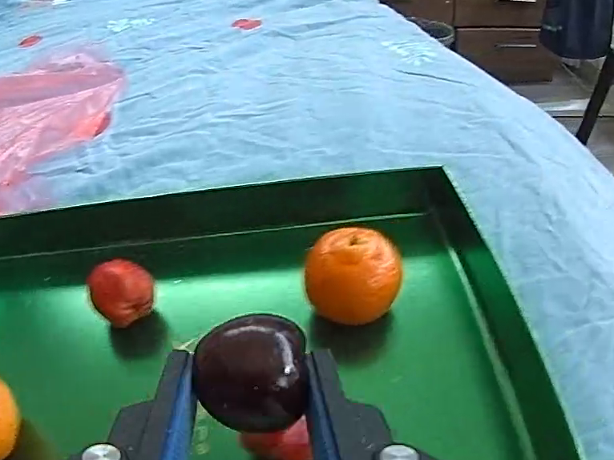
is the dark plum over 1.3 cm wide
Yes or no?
Yes.

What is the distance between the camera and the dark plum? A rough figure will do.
11 cm.

